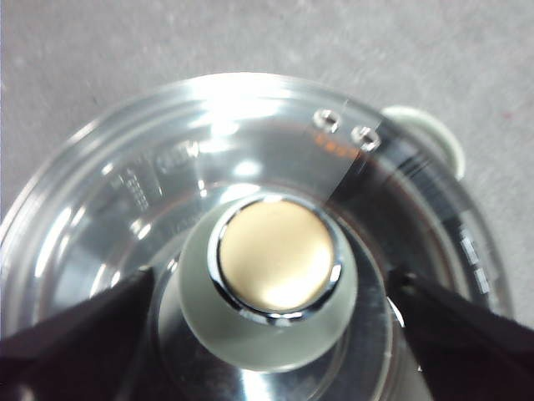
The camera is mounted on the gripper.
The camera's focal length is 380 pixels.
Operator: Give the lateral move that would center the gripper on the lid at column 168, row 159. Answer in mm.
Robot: 59 millimeters to the left or so.
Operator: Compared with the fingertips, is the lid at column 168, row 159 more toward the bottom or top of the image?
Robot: The lid at column 168, row 159 is closer to the top edge than the fingertips.
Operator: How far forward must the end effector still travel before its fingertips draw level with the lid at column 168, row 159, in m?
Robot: The lid at column 168, row 159: 0.093 meters.
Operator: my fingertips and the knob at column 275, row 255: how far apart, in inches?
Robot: Approximately 0.4 inches.
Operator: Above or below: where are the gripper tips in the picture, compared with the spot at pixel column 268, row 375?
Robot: The gripper tips appear above the spot at pixel column 268, row 375 in the picture.
